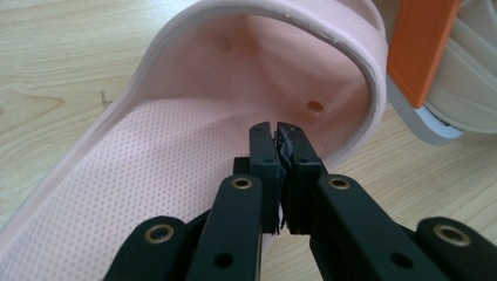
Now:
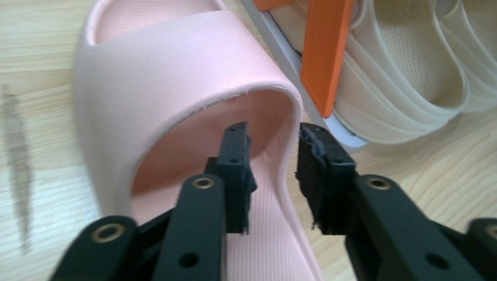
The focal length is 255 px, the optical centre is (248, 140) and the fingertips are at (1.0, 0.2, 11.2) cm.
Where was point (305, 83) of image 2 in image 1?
[392, 73]
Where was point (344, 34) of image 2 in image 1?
[454, 12]
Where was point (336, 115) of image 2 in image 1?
[427, 105]
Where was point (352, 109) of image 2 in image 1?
[451, 97]
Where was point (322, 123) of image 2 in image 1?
[413, 114]
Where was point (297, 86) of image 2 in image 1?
[383, 73]
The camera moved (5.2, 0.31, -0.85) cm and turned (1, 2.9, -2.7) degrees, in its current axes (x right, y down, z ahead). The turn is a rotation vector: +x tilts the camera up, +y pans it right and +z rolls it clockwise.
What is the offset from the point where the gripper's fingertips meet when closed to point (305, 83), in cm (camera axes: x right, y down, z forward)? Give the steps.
Match in image 1: (392, 73)
Lens distortion: small
Without the rotation = (392, 73) rotated by (-1, -2.9, 2.7) degrees = (378, 86)
Disparity in x = 378 − 305 = 73 px
Pixels from centre = 378 − 248 = 130 px
Depth = (focal length × move right − pixels from centre × move ahead) / disparity = (255 × 5.2 − 130 × (-0.85)) / 73 = (1326 − (-110.5)) / 73 = 1436.5 / 73 = 19.7 cm
Right of the camera = (x − centre x) × depth / focal length = (305 − 248) × 19.7 / 255 = 4.4 cm
Down from the camera = (y − centre y) × depth / focal length = (83 − 140) × 19.7 / 255 = -4.4 cm
From the fingertips = (right, down, depth) − fingertips = (4.4, -4.4, 19.7) − (1.0, 0.2, 11.2) = (3.4, -4.6, 8.5) cm
Is that point where the fingertips would close? no
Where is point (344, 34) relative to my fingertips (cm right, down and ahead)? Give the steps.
Match in image 1: (454, 12)
Lens distortion: small
Without the rotation = (454, 12) rotated by (-1, -2.9, 2.7) degrees = (437, 31)
Disparity in x = 437 − 344 = 93 px
Pixels from centre = 437 − 248 = 189 px
Depth = (focal length × move right − pixels from centre × move ahead) / disparity = (255 × 5.2 − 189 × (-0.85)) / 93 = (1326 − (-160.65)) / 93 = 1486.65 / 93 = 16.0 cm
Right of the camera = (x − centre x) × depth / focal length = (344 − 248) × 16.0 / 255 = 6.0 cm
Down from the camera = (y − centre y) × depth / focal length = (34 − 140) × 16.0 / 255 = -6.7 cm
From the fingertips = (right, down, depth) − fingertips = (6.0, -6.7, 16.0) − (1.0, 0.2, 11.2) = (5.0, -6.9, 4.8) cm
Is that point where the fingertips would close? no
